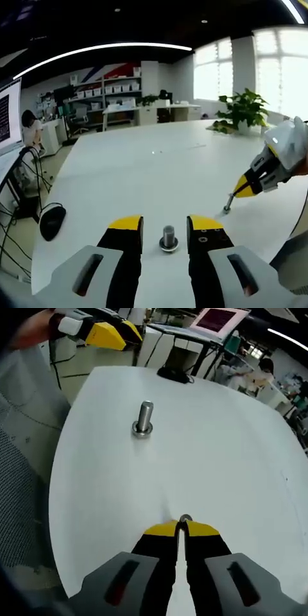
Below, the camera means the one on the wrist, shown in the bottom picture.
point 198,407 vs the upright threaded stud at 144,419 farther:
point 198,407
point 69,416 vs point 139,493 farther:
point 69,416
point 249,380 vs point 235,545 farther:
point 249,380
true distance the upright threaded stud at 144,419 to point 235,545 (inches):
10
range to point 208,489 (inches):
8
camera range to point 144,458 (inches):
9
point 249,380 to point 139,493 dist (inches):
85
